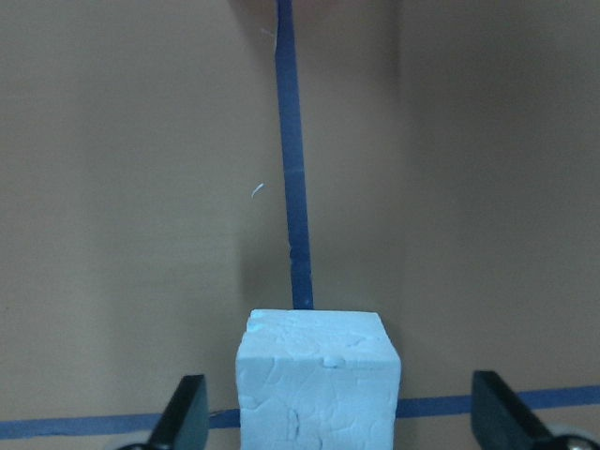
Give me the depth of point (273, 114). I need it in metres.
The estimated depth of point (273, 114) from the camera is 0.195m.
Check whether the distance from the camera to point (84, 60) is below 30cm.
Yes.
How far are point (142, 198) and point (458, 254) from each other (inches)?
The segment joining point (142, 198) and point (458, 254) has a length of 5.8in.
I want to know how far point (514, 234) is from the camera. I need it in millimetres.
The estimated depth of point (514, 234) from the camera is 201mm.
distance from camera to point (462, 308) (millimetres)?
The range from the camera to point (462, 308) is 204mm.
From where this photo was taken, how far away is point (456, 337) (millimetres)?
From the viewpoint of this photo, point (456, 337) is 206mm away.
